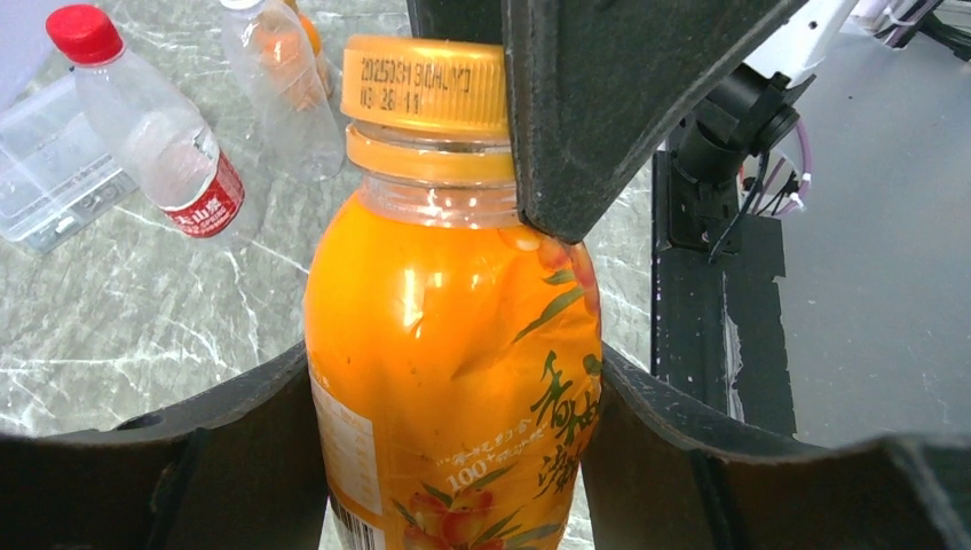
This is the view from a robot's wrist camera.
Q1. Slicing the image top to bottom at a point between the red cap seen at (83, 31) and the orange cap seen at (423, 85), would the orange cap seen at (423, 85) be in the left or right half?
A. left
B. right
A1. B

Q2. Reading across the image the way English is read, which one comes earlier, the bottle seen at (454, 298) or the red cap seen at (83, 31)?
A. the bottle
B. the red cap
A2. B

Q3. First claim: the red cap seen at (83, 31) is closer to the camera than the bottle seen at (454, 298). Second claim: the bottle seen at (454, 298) is closer to the camera than the red cap seen at (83, 31). Which should be accepted, the first claim or the second claim?
A. the first claim
B. the second claim
A3. B

Q4. If this photo were flipped upside down, would the red cap seen at (83, 31) appear above the bottle seen at (454, 298)?
A. yes
B. no
A4. B

Q5. Does `assert z(the red cap seen at (83, 31)) >= z(the bottle seen at (454, 298))` pass, with z the distance along the camera's optical axis?
A. yes
B. no
A5. A

